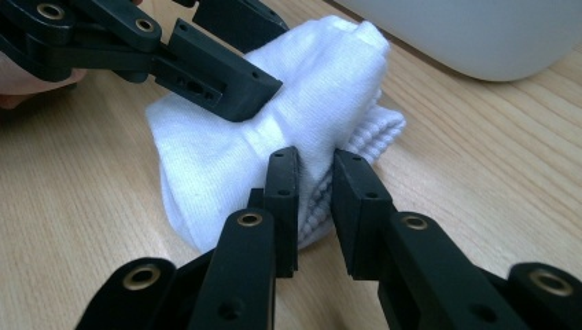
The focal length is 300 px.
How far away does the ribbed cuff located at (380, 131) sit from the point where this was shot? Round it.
11 cm
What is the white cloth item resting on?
It is resting on a flat surface with light wood grain.
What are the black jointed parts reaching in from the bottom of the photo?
They are the fingers of a robot gripper.
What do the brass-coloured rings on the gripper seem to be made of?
They seem to be made of metal.
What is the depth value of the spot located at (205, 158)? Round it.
11 cm
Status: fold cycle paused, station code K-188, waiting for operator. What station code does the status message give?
K-188
